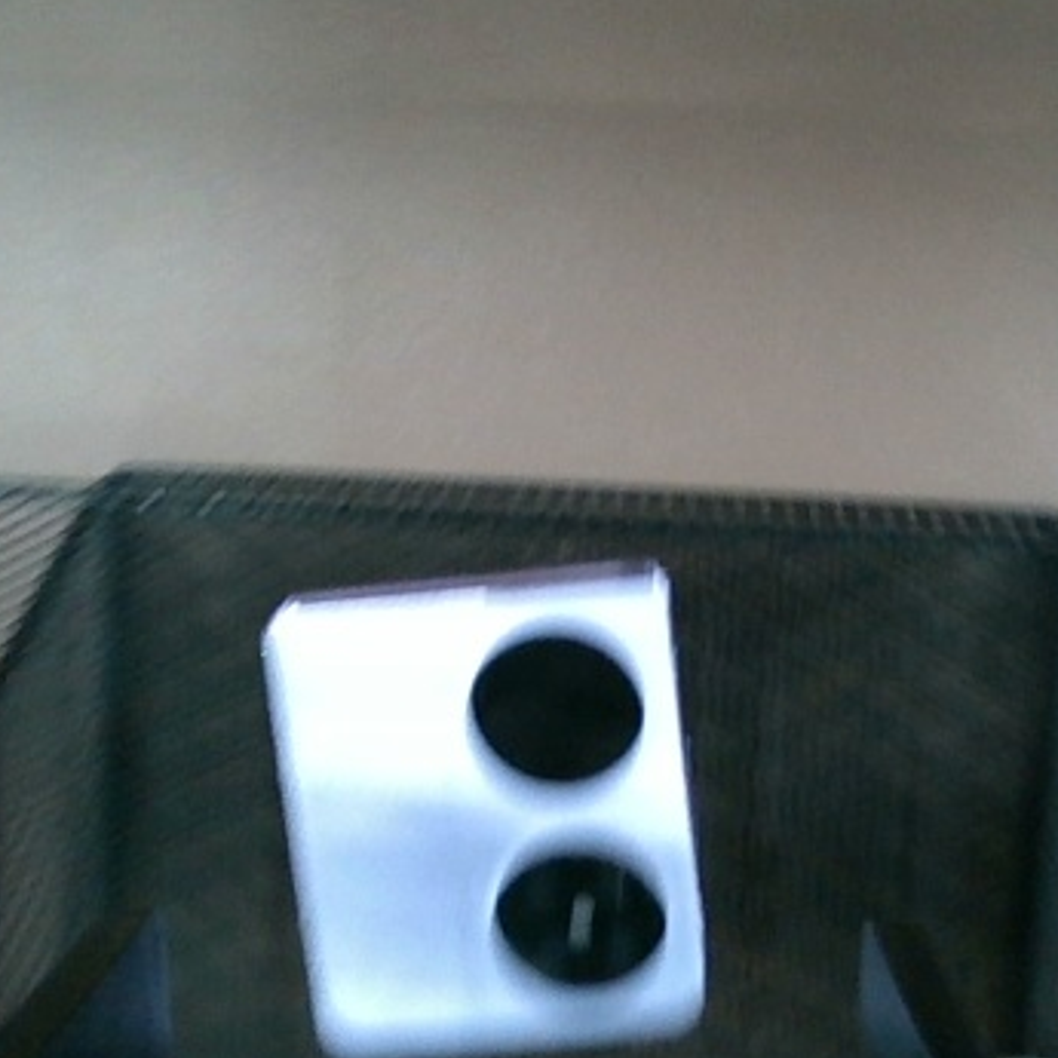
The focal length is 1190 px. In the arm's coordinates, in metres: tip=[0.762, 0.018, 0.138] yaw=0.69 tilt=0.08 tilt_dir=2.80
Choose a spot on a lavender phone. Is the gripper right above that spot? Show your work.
Lavender phone: pixel (507, 982)
Spot straight below the gripper: (551, 834)
Offset right in the image ≈ -0.009 m
Offset up in the image ≈ -0.028 m
Image right, in the arm's axes = (cos(yaw), sin(yaw)) = (cos(0.69), sin(0.69)) = (0.771, 0.637)
Image up, in the arm's axes = (-sin(yaw), cos(yaw)) = (-0.637, 0.771)
Move = offset right × image right + offset up × image up = -0.009 × (0.771, 0.637) + (-0.028) × (-0.637, 0.771) = (0.011, -0.027) m
Target = tip + move = (0.762, 0.018) + (0.011, -0.027) = (0.773, -0.009) m
Distance to move = √(0.011² + (-0.027)²) = 0.029 m
Lined up (within 0.02 m)? 0.029 ≥ 0.02, so no
